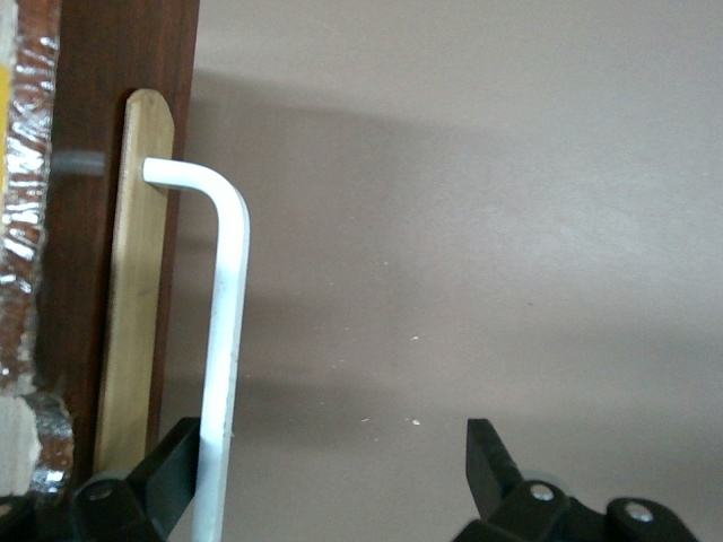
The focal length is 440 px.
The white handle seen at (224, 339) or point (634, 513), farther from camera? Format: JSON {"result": "white handle seen at (224, 339)"}
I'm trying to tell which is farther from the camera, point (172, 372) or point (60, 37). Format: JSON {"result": "point (172, 372)"}
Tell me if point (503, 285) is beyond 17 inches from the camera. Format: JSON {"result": false}
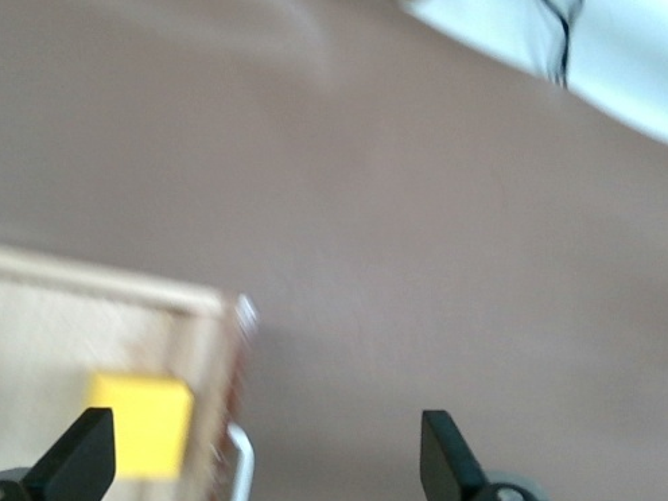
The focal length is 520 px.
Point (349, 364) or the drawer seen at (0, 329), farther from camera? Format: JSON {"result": "point (349, 364)"}
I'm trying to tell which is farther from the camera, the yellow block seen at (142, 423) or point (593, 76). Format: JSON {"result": "point (593, 76)"}
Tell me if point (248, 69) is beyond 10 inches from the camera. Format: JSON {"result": true}
